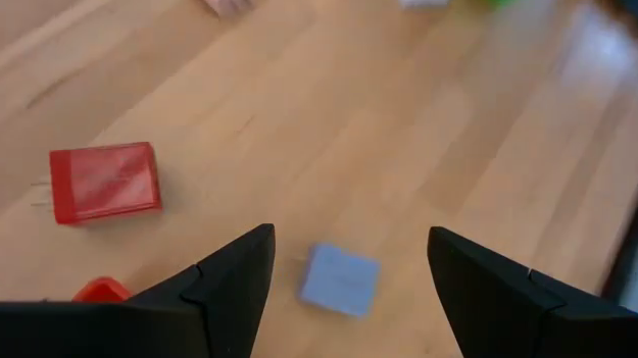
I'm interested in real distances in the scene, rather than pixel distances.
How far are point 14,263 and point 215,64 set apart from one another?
0.212 meters

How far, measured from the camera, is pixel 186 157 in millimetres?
272

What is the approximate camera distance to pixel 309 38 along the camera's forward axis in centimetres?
33.0

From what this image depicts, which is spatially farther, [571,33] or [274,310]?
[571,33]

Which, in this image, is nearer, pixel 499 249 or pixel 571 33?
pixel 499 249

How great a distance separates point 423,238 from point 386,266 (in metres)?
0.048

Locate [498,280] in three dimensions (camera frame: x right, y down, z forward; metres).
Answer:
(0.038, 0.022, 0.069)

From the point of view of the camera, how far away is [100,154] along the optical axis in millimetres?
206

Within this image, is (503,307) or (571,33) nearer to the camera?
(503,307)

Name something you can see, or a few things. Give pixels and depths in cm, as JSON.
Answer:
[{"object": "red block", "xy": [105, 184], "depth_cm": 20.3}, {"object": "lavender block", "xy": [339, 278], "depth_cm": 25.8}]

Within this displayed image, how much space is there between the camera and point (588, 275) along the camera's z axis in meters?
0.366

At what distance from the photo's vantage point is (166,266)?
0.251 m

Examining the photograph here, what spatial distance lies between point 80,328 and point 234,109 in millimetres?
273

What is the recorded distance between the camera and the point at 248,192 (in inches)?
11.05

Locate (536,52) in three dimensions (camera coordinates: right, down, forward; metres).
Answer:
(0.278, -0.162, 0.419)

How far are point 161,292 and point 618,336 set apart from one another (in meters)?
0.073

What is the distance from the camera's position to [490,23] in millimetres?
407

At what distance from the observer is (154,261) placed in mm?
250
